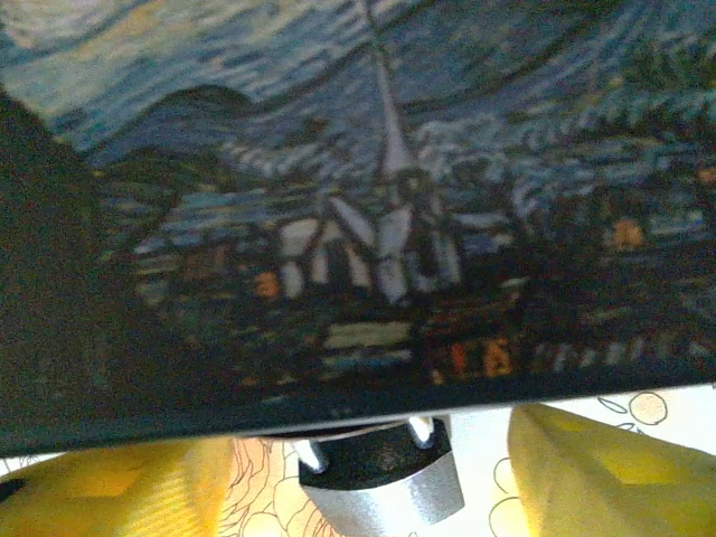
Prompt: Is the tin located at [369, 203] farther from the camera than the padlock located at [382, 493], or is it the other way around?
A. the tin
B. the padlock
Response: B

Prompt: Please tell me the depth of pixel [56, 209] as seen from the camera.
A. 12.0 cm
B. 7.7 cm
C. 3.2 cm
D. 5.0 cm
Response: D

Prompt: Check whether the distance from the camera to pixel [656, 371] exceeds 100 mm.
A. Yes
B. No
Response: B

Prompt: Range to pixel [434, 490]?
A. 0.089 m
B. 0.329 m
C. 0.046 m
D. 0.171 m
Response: A

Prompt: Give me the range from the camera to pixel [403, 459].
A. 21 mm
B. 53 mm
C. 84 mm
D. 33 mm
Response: C

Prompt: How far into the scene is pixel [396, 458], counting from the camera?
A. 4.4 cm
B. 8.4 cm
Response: B

